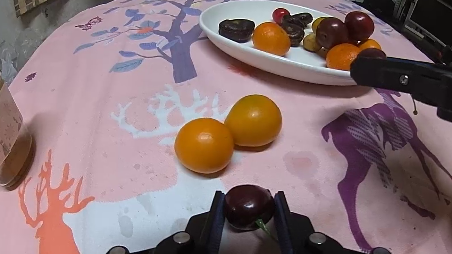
**Please determine how far apart the cloth seen at (104, 96) and the small round orange fruit seen at (204, 143) are. A rough figure will do.**
It comes to 0.14 metres.

**Any idea how wide the small round orange fruit seen at (204, 143) is? A rough figure will do.**
Just about 0.04 metres.

**The cloth seen at (104, 96) is how far from the camera? A rough figure will do.**
It's 0.17 metres away.

**How far does the small round orange fruit seen at (204, 143) lie from the point of view of this shot? A rough figure will do.**
It's 0.12 metres away.

**I want to know how far the white round plate is from the camera. A rough figure will do.**
About 0.16 metres from the camera.

